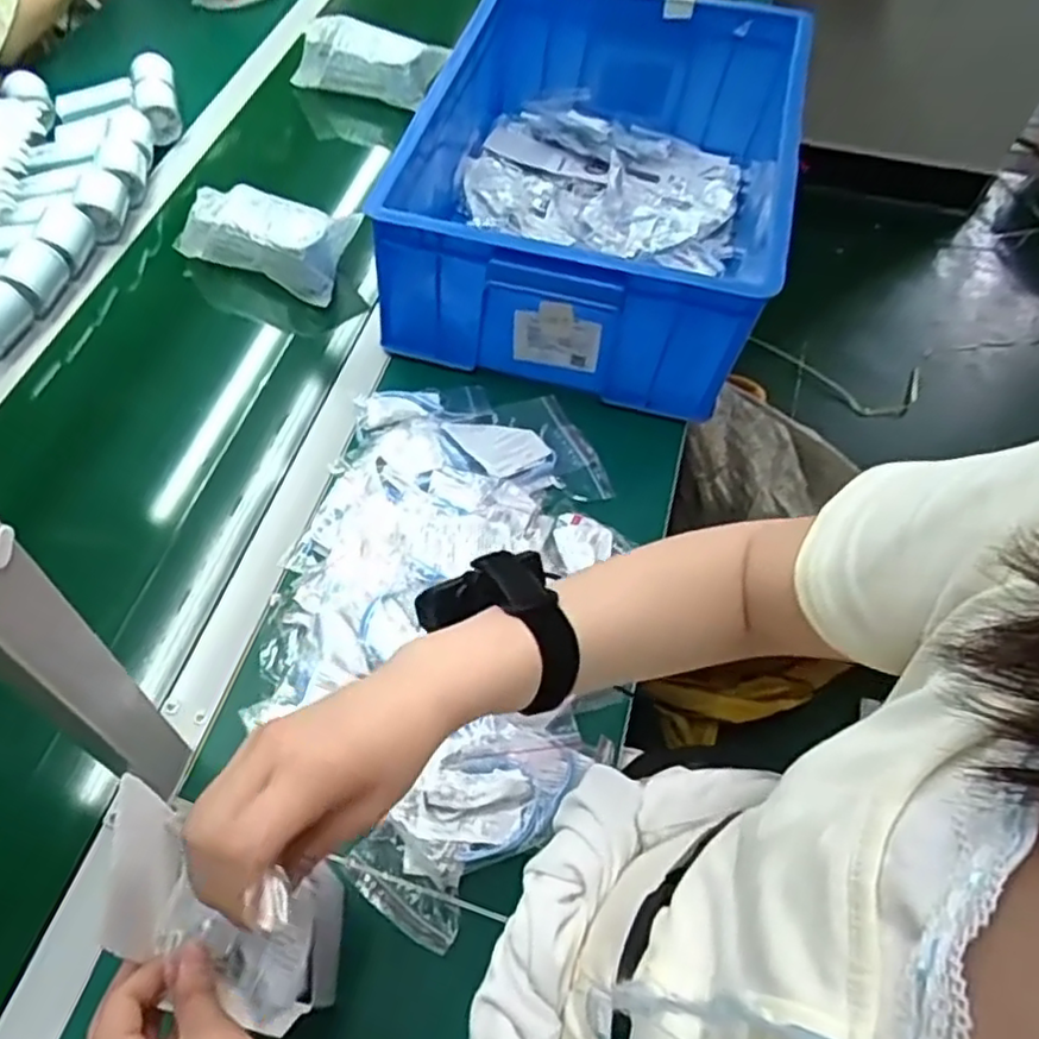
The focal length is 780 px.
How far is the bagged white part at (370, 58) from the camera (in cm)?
103.1
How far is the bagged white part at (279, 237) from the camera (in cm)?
84.4
